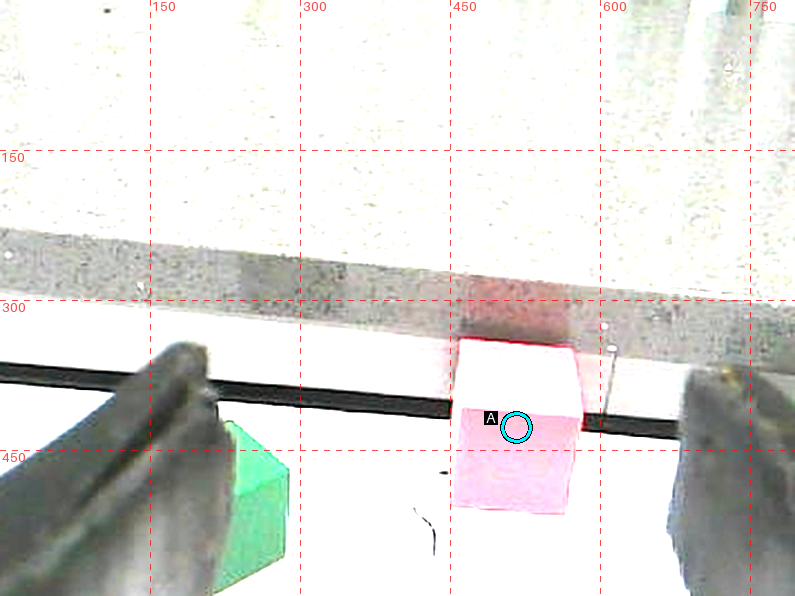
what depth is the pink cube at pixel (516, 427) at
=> 52.2 centimeters
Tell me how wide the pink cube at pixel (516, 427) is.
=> 6.2 centimeters
